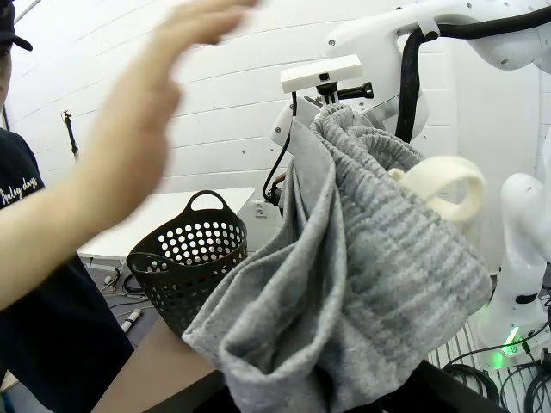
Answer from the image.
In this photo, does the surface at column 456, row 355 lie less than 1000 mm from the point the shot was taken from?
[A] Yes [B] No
[A]
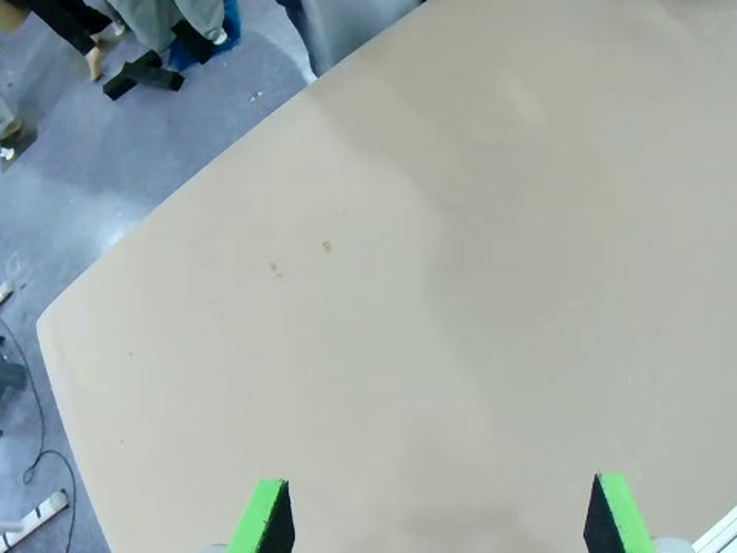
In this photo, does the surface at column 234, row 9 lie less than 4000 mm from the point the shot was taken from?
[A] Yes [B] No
[A]
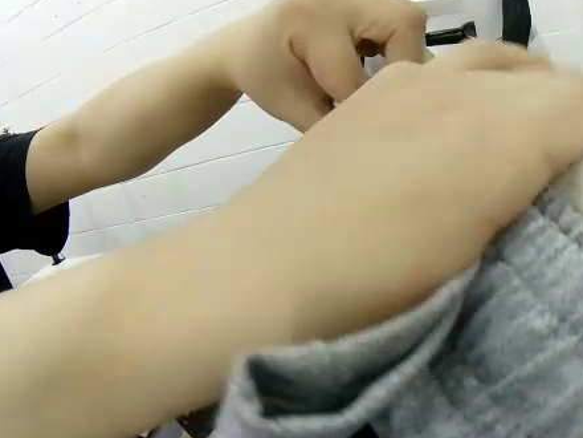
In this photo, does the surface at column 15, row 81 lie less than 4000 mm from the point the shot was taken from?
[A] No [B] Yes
[B]
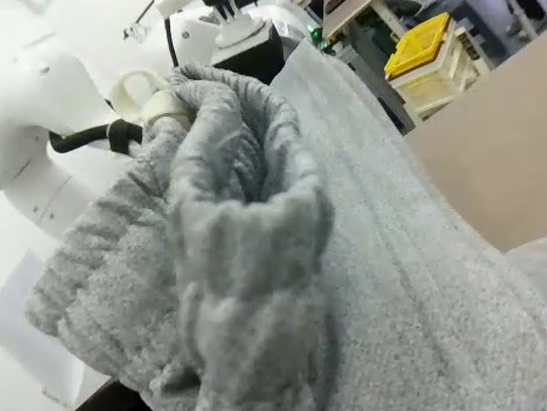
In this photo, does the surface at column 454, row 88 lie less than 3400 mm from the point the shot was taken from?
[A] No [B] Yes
[B]
